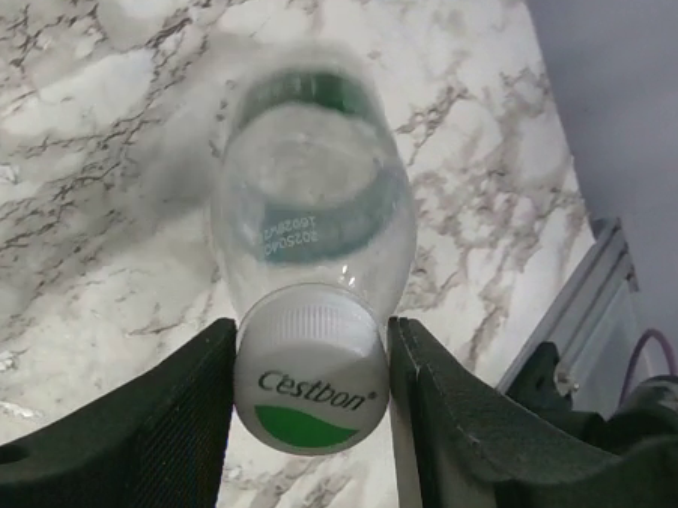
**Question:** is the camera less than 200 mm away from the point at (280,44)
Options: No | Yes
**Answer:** No

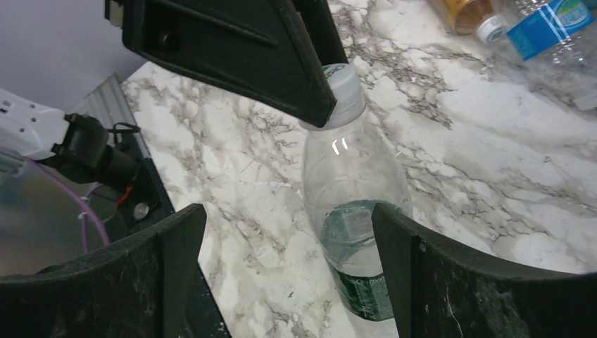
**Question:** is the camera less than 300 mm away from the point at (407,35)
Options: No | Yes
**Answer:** No

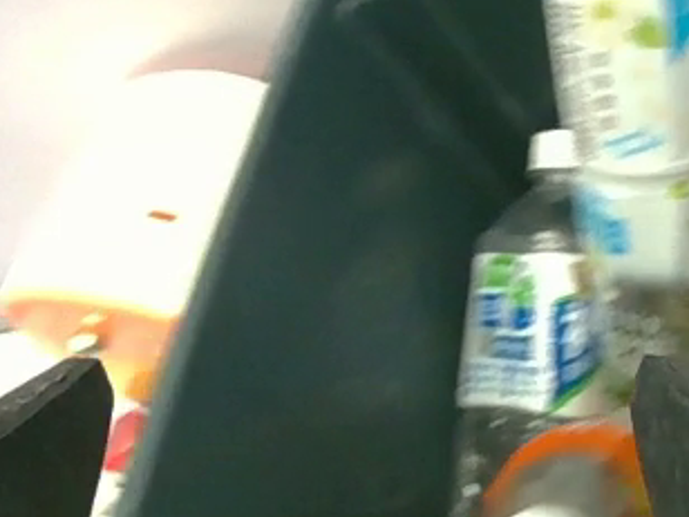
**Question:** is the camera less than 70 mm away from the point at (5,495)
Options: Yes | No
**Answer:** No

